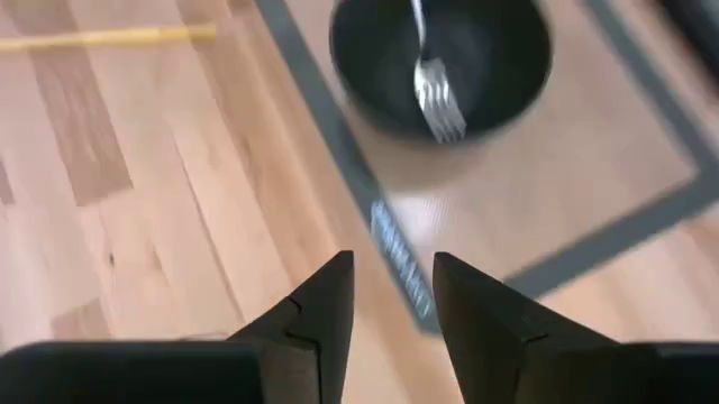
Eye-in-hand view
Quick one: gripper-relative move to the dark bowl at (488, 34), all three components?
8.5 cm right, then 8.0 cm up, then 20.4 cm forward
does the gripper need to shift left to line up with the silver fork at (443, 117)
No
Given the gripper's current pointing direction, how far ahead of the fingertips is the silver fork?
20.2 cm
